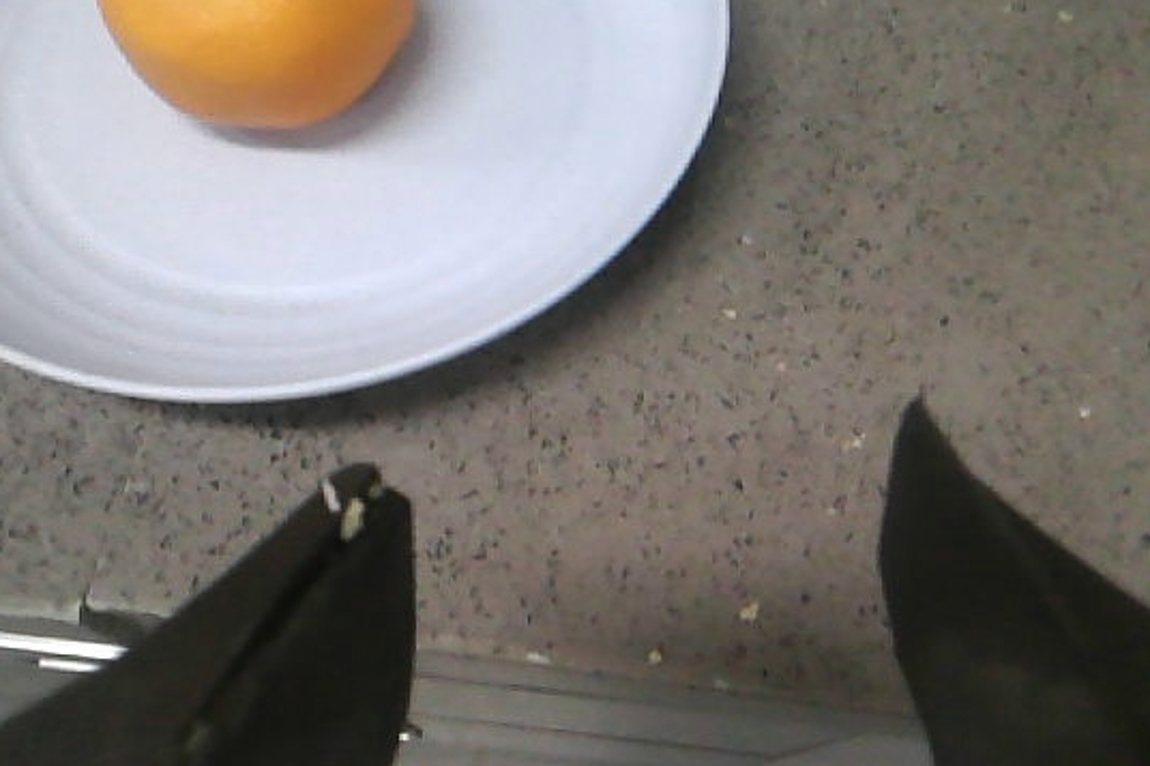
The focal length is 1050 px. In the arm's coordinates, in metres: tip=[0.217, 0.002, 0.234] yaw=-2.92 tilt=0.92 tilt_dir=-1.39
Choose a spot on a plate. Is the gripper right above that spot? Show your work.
Plate: pixel (142, 252)
Where the gripper would land: (620, 713)
Gap right in the image ≈ -0.118 m
Gap up in the image ≈ 0.107 m
Image right, in the arm's axes = (cos(yaw), sin(yaw)) = (cos(-2.92), sin(-2.92)) = (-0.976, -0.220)
Image up, in the arm's axes = (-sin(yaw), cos(yaw)) = (0.220, -0.976)
Move = gap right · image right + gap up · image up = -0.118 · (-0.976, -0.220) + 0.107 · (0.220, -0.976) = (0.139, -0.078) m
Target = tip + move = (0.217, 0.002) + (0.139, -0.078) = (0.356, -0.076) m
Distance to move = √(0.139² + (-0.078)²) = 0.159 m
Lined up (within 0.02 m)? 0.159 ≥ 0.02, so no
